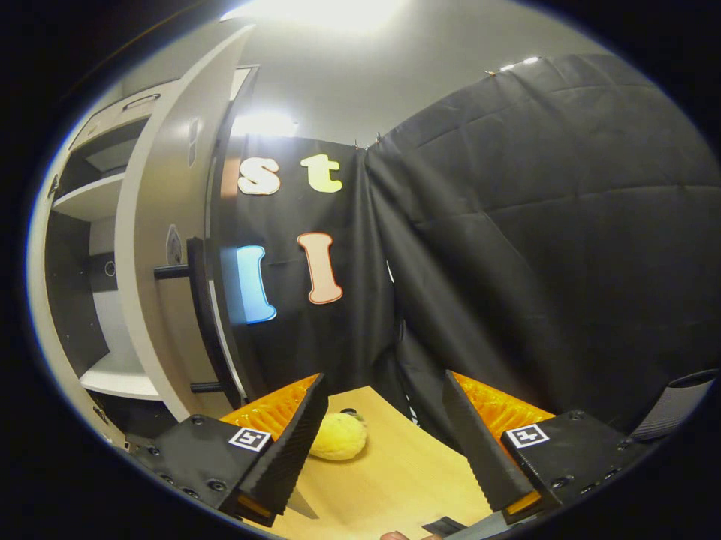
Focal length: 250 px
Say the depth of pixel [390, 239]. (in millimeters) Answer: Maybe 981mm.
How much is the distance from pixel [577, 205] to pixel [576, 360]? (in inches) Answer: Estimated: 17.5in.
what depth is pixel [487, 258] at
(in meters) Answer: Estimated at 0.629m.
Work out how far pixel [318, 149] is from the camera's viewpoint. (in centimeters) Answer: Roughly 102.6cm from the viewpoint.
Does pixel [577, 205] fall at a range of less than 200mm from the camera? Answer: nope
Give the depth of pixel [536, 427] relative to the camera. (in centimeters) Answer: 5.4cm or so.
